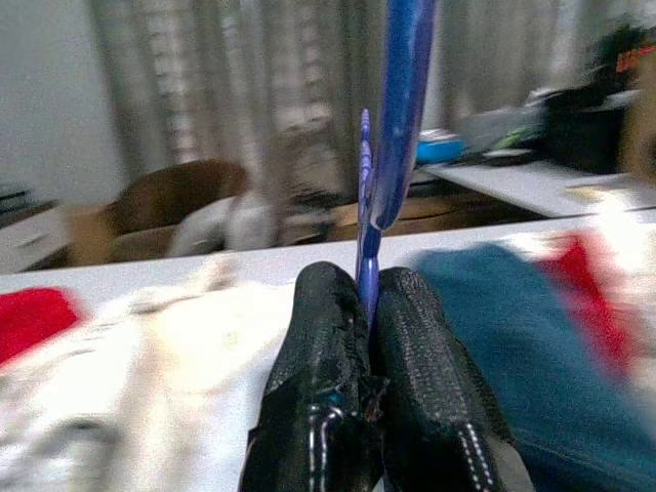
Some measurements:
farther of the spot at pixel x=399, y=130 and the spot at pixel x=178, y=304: the spot at pixel x=178, y=304
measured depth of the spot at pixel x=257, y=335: 41.5 cm
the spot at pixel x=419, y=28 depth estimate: 6.1 cm
